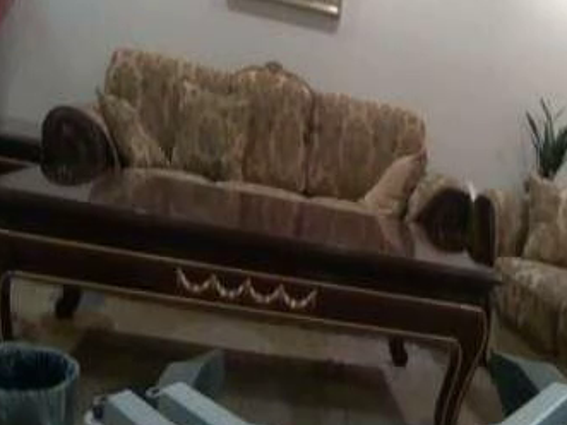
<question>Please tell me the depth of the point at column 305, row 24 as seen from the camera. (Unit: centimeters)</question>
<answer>368.1 cm</answer>
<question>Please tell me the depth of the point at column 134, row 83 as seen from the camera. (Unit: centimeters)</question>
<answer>336.0 cm</answer>
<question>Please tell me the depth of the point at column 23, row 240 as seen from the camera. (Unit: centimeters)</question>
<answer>174.4 cm</answer>
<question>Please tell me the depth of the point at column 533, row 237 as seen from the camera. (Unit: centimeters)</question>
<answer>251.0 cm</answer>
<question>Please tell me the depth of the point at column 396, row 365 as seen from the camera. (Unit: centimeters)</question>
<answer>254.4 cm</answer>
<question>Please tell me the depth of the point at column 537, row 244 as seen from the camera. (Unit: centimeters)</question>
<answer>248.6 cm</answer>
